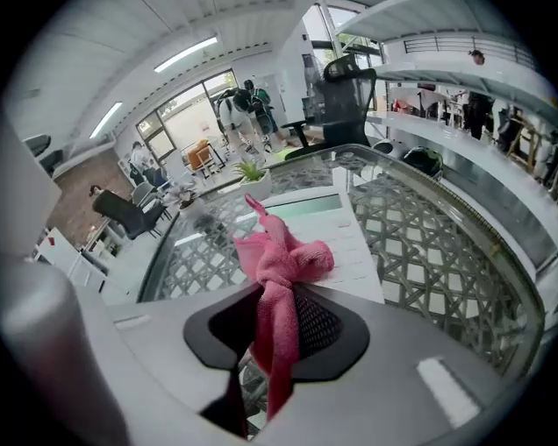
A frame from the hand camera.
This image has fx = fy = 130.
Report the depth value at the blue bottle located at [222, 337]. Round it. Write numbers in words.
Not in view.
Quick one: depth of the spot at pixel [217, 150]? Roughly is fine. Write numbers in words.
Two thousand nine hundred eighty-six millimetres.
